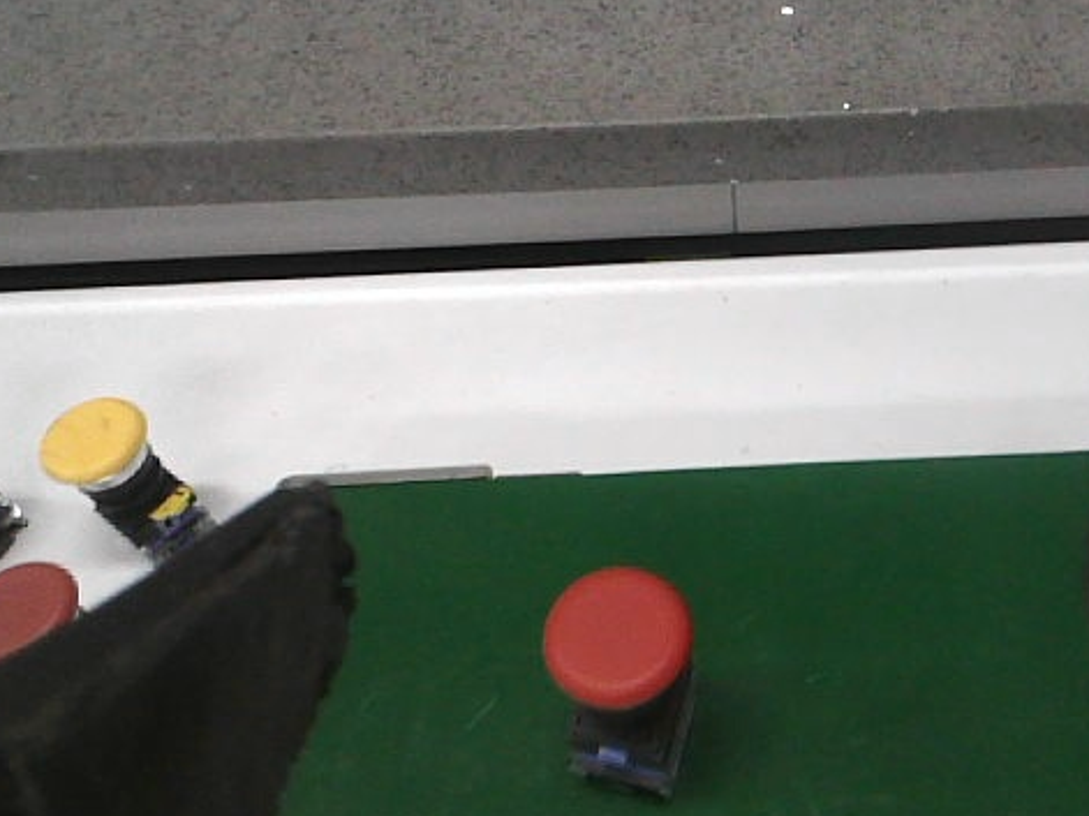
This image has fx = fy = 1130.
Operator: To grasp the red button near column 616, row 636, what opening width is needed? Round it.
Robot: Probably around 4 centimeters.
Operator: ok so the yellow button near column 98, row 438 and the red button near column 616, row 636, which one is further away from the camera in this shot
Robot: the yellow button
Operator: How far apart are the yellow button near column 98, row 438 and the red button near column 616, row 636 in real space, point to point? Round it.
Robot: Approximately 25 centimeters.
